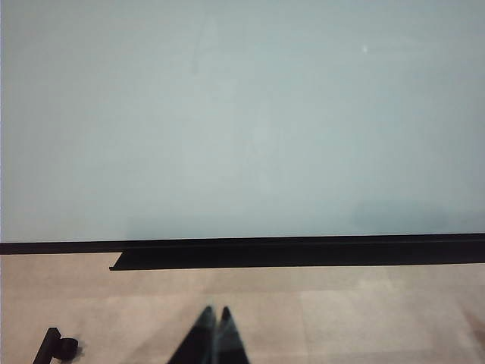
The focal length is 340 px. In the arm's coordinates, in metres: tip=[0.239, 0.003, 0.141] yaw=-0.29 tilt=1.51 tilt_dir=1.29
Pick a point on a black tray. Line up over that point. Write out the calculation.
Black tray: at (288, 253)
Going straight down, the gripper lands: below the image
Gap right in the image ≈ 0.044 m
Gap up in the image ≈ 0.251 m
Image right, in the arm's axes = (cos(yaw), sin(yaw)) = (cos(-0.29), sin(-0.29)) = (0.958, -0.286)
Image up, in the arm's axes = (-sin(yaw), cos(yaw)) = (0.286, 0.958)
Move = gap right × image right + gap up × image up = 0.044 × (0.958, -0.286) + 0.251 × (0.286, 0.958) = (0.114, 0.228) m
Target = tip + move = (0.239, 0.003) + (0.114, 0.228) = (0.353, 0.231) m
Length of the move = √(0.114² + 0.228²) = 0.255 m
Lined up before the move (within 0.02 m)? 0.255 ≥ 0.02, so no
